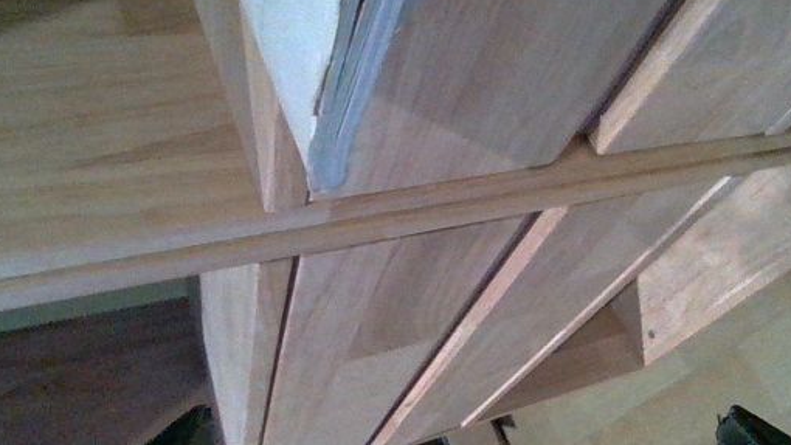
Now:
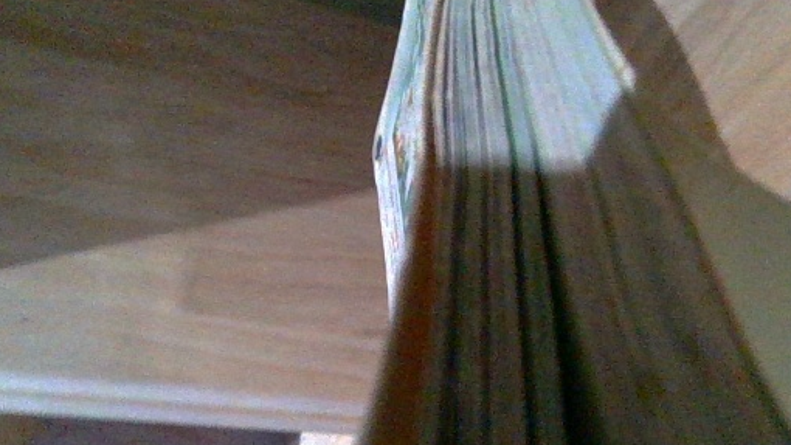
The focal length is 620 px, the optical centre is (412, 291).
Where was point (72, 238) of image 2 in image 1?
out of view
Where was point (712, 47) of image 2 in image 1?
out of view
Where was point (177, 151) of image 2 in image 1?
out of view
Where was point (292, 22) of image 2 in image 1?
out of view
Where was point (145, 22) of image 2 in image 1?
out of view
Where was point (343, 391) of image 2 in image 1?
[55, 231]
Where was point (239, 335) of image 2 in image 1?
out of view
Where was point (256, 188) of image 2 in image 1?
out of view
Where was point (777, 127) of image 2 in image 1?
out of view
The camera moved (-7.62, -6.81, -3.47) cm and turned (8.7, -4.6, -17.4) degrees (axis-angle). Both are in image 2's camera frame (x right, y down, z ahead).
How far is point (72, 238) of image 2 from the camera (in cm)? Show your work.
In image 1: out of view, so can't triangulate
Depth ≈ 27.5 cm
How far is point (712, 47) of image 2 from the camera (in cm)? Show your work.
In image 1: out of view, so can't triangulate
Depth ≈ 19.9 cm
